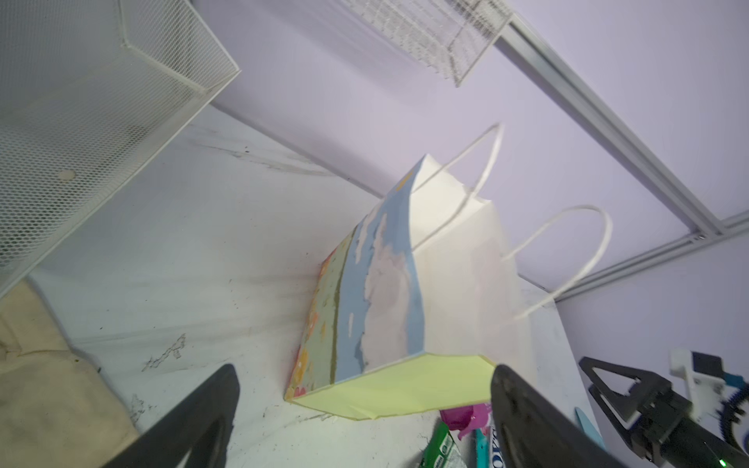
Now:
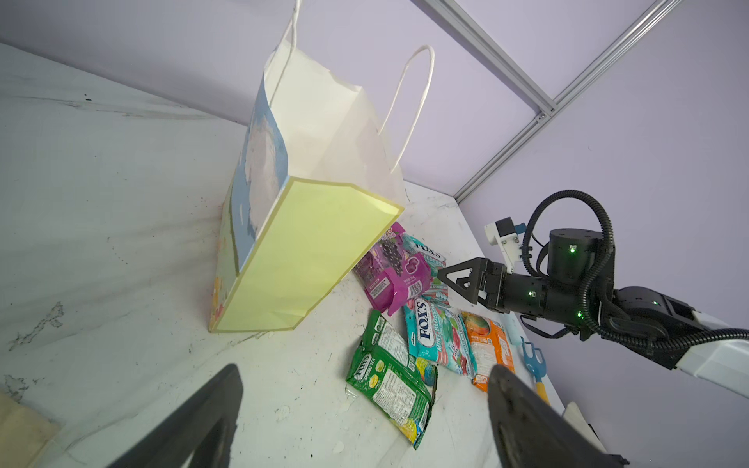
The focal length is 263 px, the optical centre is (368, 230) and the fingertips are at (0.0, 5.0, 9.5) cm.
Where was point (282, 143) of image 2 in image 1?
[419, 300]
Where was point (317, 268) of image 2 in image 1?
[406, 398]
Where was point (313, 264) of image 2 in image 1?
[405, 395]
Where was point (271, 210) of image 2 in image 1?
[392, 363]
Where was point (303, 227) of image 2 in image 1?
[415, 378]
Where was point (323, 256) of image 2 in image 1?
[418, 393]
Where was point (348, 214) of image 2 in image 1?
[462, 373]
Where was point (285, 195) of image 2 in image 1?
[412, 359]
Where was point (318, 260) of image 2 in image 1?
[412, 394]
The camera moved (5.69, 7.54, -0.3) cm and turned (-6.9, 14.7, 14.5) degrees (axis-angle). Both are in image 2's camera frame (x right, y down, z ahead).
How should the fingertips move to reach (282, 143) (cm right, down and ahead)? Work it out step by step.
Match in image 1: (419, 300)
Lens distortion: small, but non-square pixels can throw off triangulation
Depth by eye ≈ 18.8 cm
Right of the camera ≈ -6.2 cm
Down from the camera ≈ -5.8 cm
Offset = (right, down, depth) − fingertips = (-6.2, -5.8, 18.8) − (0.0, 5.0, 9.5) = (-6.2, -10.8, 9.3) cm
Between the fingers? no
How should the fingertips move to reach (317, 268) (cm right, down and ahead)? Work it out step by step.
Match in image 1: (406, 398)
Lens distortion: small, but non-square pixels can throw off triangulation
Depth by eye ≈ 27.4 cm
Right of the camera ≈ -5.4 cm
Down from the camera ≈ 3.8 cm
Offset = (right, down, depth) − fingertips = (-5.4, 3.8, 27.4) − (0.0, 5.0, 9.5) = (-5.4, -1.2, 17.9) cm
Between the fingers? no
